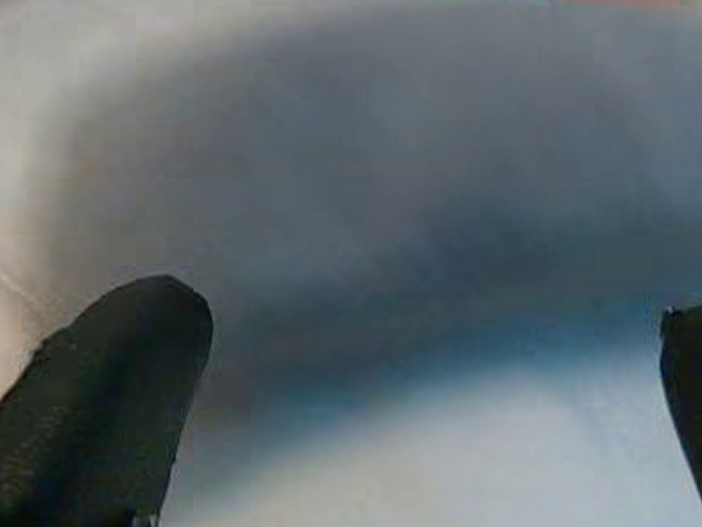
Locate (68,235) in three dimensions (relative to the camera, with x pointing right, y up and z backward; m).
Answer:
(-0.102, 0.010, -0.268)

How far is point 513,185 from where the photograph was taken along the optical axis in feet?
0.982

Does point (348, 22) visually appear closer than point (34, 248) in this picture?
No

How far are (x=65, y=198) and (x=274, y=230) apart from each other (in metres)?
0.079

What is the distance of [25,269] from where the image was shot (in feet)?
0.902

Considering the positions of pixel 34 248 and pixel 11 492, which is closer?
pixel 11 492

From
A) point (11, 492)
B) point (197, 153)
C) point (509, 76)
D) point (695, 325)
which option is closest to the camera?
point (11, 492)

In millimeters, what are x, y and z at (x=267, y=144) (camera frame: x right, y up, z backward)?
(-31, 45, -276)

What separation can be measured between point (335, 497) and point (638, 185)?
0.190 meters

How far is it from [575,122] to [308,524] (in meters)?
0.205

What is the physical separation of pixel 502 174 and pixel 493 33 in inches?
2.65

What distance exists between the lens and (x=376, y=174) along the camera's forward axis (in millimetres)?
284

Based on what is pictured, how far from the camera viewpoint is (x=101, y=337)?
0.080 metres

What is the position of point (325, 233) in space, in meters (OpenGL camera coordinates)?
(-0.010, 0.011, -0.283)

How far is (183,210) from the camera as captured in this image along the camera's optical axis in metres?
0.266

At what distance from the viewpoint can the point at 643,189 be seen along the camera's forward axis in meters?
0.317

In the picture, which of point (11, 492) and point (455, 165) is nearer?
point (11, 492)

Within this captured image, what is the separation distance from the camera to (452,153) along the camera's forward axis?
0.292m

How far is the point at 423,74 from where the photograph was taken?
297 millimetres

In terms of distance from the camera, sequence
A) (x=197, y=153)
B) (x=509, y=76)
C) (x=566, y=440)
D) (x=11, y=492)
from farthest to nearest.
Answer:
(x=566, y=440) > (x=509, y=76) > (x=197, y=153) > (x=11, y=492)

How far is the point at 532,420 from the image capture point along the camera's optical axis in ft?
1.151

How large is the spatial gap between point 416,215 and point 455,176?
2.2 cm
